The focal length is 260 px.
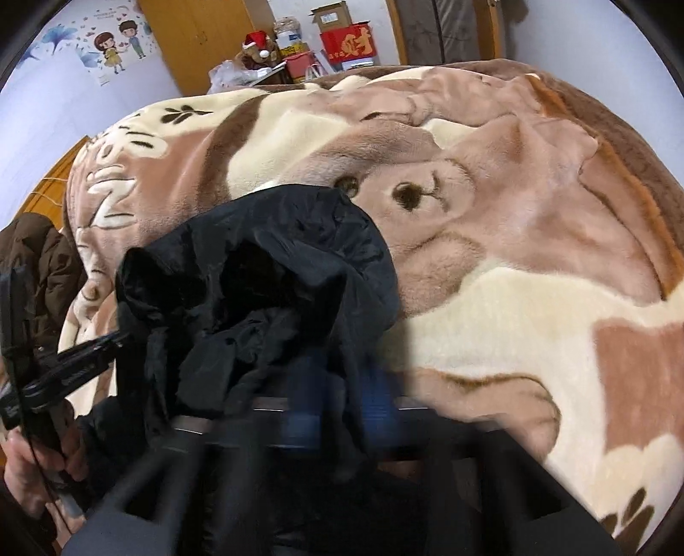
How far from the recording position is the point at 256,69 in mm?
1194

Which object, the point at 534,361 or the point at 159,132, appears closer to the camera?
the point at 534,361

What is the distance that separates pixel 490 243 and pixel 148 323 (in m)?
0.312

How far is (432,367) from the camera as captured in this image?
171 mm

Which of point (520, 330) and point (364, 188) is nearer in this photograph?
point (520, 330)

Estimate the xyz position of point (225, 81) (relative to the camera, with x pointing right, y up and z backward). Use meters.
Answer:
(-0.686, 1.217, -1.094)

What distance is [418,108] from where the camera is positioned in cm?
27.5

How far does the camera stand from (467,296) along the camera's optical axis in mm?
191

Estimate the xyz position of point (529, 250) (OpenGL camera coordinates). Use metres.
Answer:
(0.171, 0.033, -0.193)

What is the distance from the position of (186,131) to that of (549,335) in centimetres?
56.2

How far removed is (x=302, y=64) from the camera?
1450 mm

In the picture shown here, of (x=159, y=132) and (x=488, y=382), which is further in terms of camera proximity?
(x=159, y=132)

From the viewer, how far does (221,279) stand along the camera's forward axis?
208 millimetres

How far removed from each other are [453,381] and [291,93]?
0.486 metres

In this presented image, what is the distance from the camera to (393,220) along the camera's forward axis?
0.809ft

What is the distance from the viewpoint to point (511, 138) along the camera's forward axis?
23.4 centimetres

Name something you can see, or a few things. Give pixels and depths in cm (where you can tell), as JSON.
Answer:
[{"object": "brown coat", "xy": [38, 265]}, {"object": "wooden wardrobe", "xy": [200, 38]}, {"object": "blanket", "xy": [534, 256], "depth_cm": 18.9}]

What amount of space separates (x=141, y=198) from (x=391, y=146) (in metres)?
0.378
